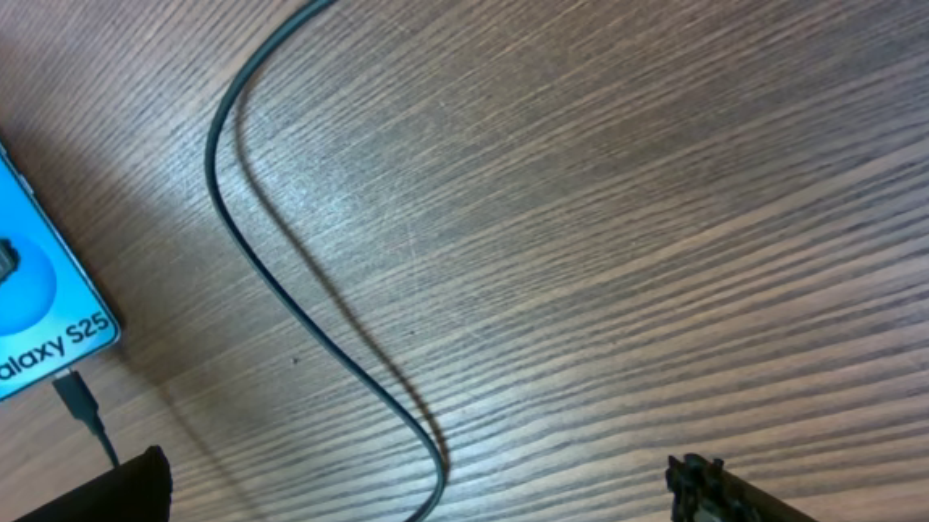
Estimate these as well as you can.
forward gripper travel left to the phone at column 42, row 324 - 155 millimeters.
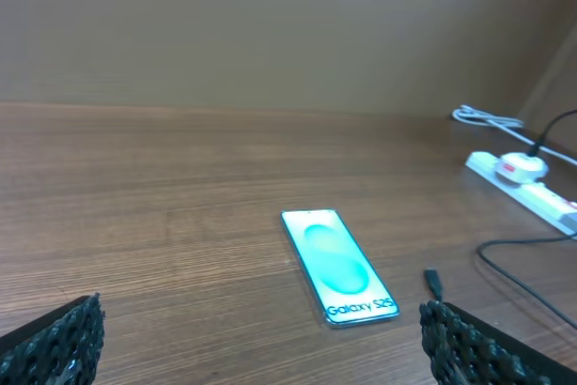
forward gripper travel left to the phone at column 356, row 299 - 160 millimeters.
